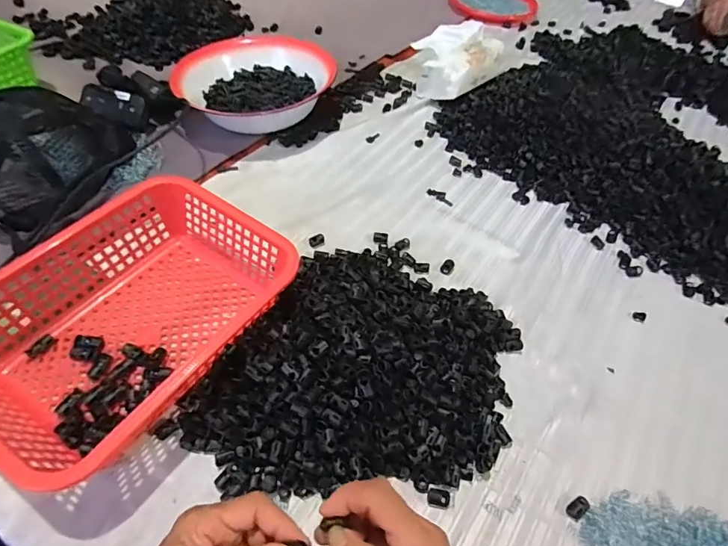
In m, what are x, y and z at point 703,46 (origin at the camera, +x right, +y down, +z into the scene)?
(0.819, -0.542, 1.056)

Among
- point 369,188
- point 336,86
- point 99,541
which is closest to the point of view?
point 99,541

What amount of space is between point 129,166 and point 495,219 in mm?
527

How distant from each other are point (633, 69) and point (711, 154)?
37.4 centimetres

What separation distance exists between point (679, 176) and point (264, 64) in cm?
68.1

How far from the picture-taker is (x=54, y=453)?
14.25 inches

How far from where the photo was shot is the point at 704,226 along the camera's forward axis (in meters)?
0.589

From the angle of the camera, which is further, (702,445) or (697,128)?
(697,128)

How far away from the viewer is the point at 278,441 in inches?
15.37

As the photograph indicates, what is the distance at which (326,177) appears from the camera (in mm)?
655

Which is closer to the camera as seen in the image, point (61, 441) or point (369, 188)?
point (61, 441)

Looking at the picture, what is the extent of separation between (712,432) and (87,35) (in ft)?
3.768

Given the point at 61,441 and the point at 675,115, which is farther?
the point at 675,115

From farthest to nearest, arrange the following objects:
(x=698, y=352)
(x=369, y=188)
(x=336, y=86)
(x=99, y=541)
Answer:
(x=336, y=86) → (x=369, y=188) → (x=698, y=352) → (x=99, y=541)

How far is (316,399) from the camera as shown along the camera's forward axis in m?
0.402

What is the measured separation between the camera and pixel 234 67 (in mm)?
760

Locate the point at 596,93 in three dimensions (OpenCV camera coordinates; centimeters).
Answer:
(39.4, -30.1, 74.0)

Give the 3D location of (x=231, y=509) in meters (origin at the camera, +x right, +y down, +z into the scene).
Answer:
(-0.086, 0.153, 0.273)

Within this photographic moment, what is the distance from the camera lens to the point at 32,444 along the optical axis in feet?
1.147

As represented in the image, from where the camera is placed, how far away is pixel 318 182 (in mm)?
647

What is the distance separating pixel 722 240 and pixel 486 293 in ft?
1.126

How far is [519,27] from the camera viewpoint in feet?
3.407

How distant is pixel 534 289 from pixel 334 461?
32.4 centimetres
